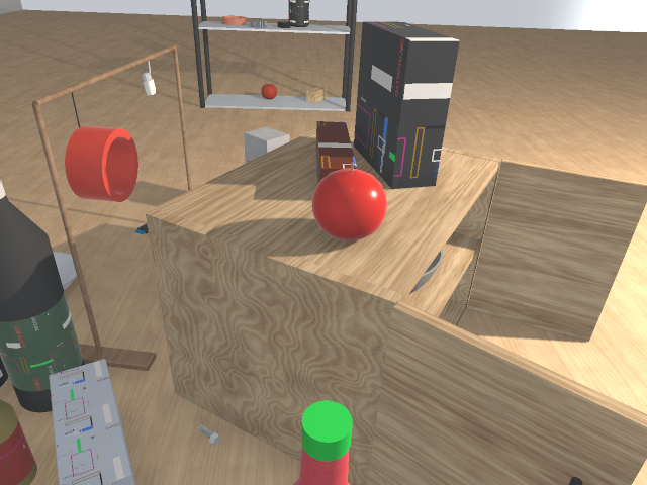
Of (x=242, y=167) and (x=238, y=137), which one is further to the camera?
(x=238, y=137)

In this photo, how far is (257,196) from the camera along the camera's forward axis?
1.948 ft

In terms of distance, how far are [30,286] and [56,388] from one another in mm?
121

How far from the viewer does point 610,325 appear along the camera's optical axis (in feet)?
2.798

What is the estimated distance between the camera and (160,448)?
611 mm

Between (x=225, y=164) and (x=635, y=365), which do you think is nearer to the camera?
(x=635, y=365)

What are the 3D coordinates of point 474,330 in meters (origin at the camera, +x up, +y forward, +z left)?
(-0.150, 0.827, -0.256)

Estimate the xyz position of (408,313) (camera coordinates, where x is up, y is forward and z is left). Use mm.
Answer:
(-60, 409, -71)

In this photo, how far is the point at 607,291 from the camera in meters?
0.761

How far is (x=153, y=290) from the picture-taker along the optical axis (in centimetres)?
89.0

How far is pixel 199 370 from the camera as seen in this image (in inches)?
24.70

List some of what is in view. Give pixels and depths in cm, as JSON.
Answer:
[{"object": "box", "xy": [403, 101], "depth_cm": 57.0}]

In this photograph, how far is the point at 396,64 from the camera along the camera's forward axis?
22.61 inches

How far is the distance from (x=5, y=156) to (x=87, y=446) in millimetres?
1234

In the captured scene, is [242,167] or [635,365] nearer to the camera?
[242,167]

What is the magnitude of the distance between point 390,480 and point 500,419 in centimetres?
17.8

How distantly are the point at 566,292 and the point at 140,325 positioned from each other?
0.696m

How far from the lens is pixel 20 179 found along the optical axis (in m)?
1.284
